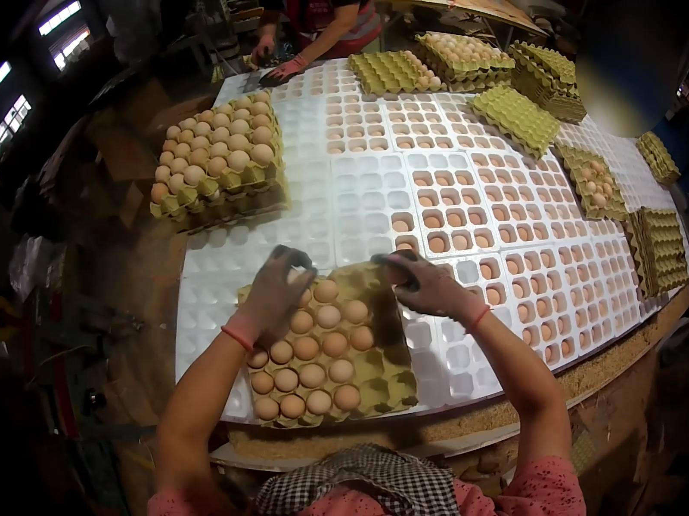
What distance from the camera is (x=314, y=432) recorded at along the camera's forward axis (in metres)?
0.573

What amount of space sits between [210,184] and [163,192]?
11.3cm

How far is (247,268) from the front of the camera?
56.4cm

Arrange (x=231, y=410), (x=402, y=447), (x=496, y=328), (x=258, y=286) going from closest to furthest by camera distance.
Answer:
(x=496, y=328) < (x=258, y=286) < (x=231, y=410) < (x=402, y=447)

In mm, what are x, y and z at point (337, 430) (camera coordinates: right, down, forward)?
(-23, 439, 568)

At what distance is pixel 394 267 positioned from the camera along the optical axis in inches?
15.15

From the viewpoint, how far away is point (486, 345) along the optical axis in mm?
303

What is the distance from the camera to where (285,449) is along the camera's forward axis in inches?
20.76

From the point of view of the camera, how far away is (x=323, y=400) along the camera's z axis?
1.299 feet

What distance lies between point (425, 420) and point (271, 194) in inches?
26.26

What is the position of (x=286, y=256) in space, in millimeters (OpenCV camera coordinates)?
(-84, -2, 377)

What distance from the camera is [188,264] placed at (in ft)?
1.818

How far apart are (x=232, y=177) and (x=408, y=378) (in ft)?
1.568

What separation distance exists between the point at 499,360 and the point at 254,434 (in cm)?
62.4

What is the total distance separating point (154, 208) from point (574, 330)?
991 millimetres

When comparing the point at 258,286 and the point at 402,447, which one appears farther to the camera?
the point at 402,447

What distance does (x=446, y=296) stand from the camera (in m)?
0.335

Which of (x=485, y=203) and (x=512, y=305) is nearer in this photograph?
(x=512, y=305)

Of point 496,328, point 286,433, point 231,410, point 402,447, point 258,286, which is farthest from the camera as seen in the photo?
point 286,433

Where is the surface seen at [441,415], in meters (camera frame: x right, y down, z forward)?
(0.246, 0.411, 0.562)

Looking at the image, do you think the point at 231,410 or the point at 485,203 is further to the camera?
the point at 485,203

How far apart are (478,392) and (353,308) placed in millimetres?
306

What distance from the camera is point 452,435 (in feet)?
1.749
